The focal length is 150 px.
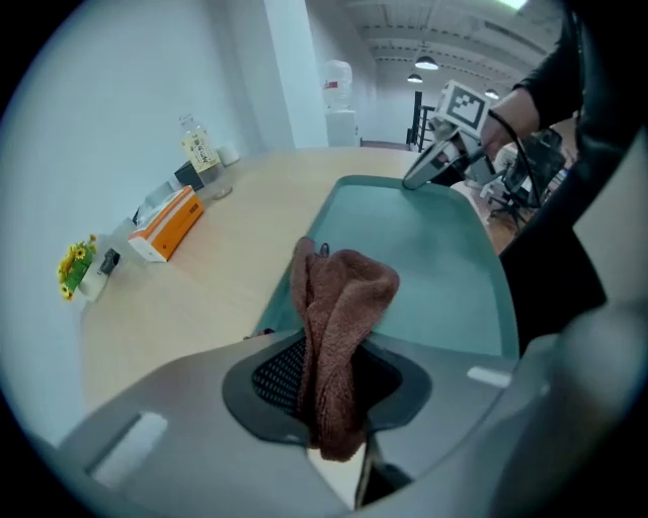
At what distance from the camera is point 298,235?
211mm

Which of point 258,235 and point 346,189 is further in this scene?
point 346,189

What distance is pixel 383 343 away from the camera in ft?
0.27

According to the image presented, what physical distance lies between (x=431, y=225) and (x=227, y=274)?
0.30m

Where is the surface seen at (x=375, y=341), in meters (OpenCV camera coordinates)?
(0.031, 0.054, 0.085)

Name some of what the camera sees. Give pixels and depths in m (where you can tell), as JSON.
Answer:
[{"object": "tray", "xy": [435, 253], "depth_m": 0.165}, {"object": "cloth", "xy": [340, 304]}]

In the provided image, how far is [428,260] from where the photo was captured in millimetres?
161

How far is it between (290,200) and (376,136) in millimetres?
4418

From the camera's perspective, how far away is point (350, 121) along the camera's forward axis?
1.18 metres

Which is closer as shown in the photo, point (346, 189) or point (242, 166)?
point (346, 189)

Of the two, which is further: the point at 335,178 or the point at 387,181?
the point at 335,178

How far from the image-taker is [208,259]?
8.09 inches

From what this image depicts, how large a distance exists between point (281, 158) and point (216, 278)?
0.49m

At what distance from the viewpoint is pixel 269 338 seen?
87 mm

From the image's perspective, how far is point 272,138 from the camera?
85.2 cm

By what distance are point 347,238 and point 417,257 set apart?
3.54 inches

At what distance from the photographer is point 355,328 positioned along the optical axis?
95 mm

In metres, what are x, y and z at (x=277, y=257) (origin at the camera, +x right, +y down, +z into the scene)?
(-0.060, 0.003, 0.191)
